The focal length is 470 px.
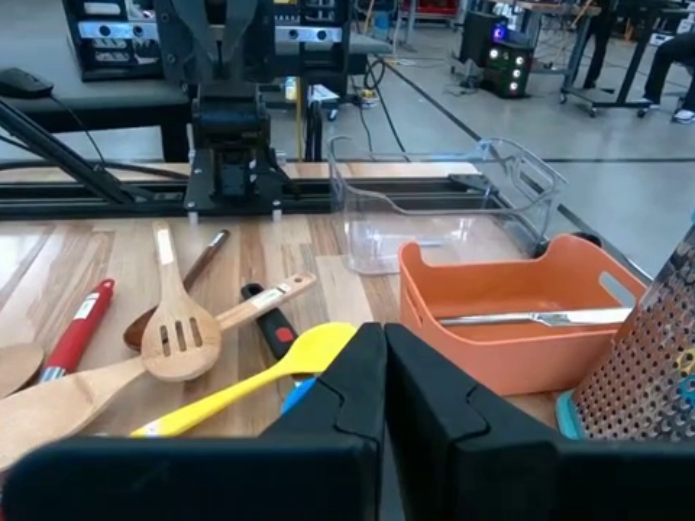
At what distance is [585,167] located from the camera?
3291 mm

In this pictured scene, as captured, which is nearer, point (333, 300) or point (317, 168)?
point (333, 300)

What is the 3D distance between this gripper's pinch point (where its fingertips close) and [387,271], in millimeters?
427

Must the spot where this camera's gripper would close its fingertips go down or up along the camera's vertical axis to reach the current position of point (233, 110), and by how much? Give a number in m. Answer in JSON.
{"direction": "up", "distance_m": 0.193}

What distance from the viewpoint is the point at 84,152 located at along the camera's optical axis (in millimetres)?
781

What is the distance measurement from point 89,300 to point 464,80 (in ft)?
17.20

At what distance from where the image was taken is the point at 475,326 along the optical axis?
1.444ft

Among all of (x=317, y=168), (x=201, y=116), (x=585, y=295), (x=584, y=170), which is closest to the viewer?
(x=585, y=295)

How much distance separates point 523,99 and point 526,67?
0.31 metres

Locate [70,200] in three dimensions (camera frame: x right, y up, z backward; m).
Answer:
(-0.357, 0.077, -0.597)

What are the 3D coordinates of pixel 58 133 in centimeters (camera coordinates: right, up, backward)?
(-50.2, 22.0, -80.4)

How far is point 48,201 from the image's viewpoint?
0.59 metres

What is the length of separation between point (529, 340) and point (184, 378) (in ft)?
0.83

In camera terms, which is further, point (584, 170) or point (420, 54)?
point (420, 54)

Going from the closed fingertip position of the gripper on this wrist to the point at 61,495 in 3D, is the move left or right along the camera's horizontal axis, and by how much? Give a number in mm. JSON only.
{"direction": "left", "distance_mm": 30}

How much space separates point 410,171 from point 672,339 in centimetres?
53.4

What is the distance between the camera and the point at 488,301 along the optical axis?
1.599 feet

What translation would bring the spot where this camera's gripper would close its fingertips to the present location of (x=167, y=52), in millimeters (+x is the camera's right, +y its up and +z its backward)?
(-127, 155, -195)

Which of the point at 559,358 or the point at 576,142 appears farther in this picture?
the point at 576,142

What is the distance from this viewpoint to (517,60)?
14.910 feet

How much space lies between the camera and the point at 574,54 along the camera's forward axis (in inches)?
180.52

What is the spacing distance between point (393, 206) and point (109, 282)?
0.37 meters

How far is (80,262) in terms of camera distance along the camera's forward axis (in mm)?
511

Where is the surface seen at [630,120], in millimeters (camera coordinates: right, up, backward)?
(2605, 1287, -4360)

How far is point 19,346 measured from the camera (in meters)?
0.39

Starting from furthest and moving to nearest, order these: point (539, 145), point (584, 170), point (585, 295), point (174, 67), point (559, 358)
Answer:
point (539, 145) → point (584, 170) → point (585, 295) → point (559, 358) → point (174, 67)

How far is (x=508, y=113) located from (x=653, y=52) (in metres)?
1.73
